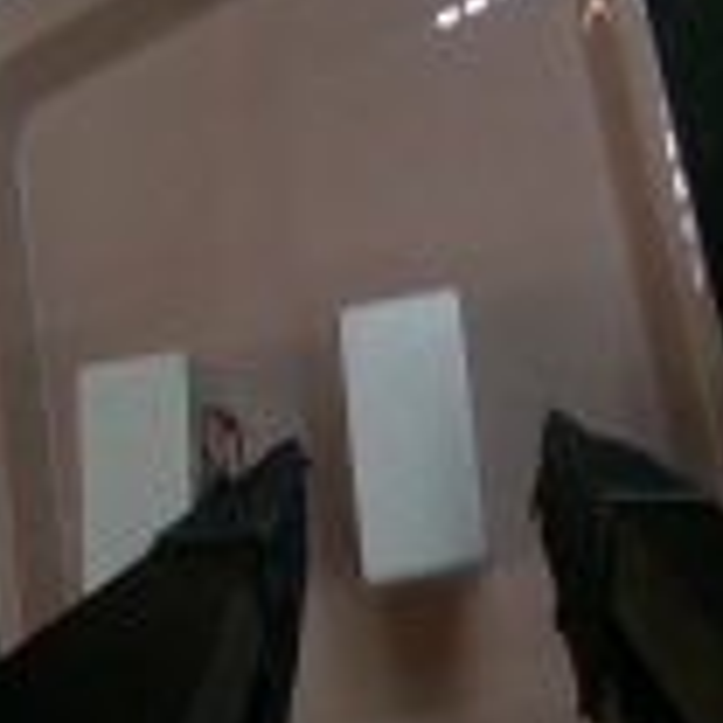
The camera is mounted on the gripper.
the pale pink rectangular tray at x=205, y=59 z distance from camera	0.212 meters
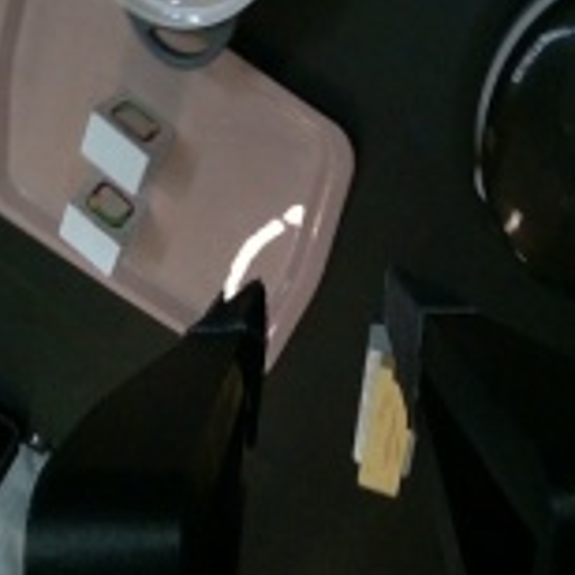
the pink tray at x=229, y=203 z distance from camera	0.313 meters
